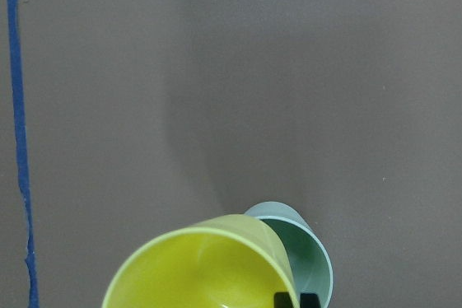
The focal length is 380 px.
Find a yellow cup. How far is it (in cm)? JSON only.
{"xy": [224, 262], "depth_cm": 20.8}
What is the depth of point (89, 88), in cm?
32.2
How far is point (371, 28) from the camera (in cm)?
31.2
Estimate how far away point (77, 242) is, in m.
0.320
